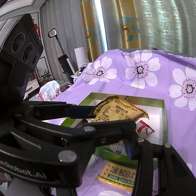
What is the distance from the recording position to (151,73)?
0.420 meters

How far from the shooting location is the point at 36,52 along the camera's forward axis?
0.284 feet

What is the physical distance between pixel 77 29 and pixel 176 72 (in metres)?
1.375

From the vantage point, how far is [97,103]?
37.8 cm

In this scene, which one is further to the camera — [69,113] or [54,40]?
[54,40]

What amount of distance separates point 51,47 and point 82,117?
2.190 m

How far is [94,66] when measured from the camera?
0.674 m

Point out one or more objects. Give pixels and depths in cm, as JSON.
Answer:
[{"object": "green-rimmed box", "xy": [165, 117], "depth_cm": 18.7}, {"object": "yellow snack packet", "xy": [118, 111], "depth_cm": 8.9}]

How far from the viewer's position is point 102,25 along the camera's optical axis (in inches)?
32.01

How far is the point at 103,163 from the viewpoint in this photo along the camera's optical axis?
0.619ft

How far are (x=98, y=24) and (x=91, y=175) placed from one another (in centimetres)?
122.7

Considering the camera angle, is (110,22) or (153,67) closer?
(153,67)

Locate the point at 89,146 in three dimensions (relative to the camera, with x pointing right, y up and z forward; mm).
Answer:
(-5, -25, 43)

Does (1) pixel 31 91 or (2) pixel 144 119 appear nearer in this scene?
(2) pixel 144 119

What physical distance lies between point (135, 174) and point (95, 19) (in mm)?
1286

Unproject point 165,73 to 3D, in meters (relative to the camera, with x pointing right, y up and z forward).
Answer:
(0.338, 0.124, 0.367)

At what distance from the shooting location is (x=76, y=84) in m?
0.591

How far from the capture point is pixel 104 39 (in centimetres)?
91.8
